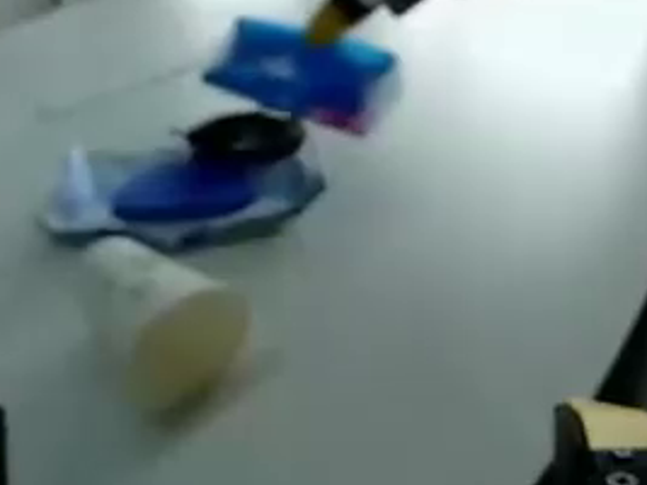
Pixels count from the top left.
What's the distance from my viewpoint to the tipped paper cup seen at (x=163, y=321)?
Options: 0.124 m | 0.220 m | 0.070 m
0.220 m
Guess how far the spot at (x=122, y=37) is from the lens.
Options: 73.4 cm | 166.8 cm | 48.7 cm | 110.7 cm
73.4 cm
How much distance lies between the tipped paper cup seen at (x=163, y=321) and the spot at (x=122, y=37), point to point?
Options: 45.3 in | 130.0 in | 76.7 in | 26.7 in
26.7 in
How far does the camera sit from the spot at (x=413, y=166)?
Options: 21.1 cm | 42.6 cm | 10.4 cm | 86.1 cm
42.6 cm
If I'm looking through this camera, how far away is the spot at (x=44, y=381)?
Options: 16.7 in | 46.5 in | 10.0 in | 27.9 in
10.0 in
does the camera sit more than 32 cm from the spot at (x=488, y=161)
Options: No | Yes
Yes
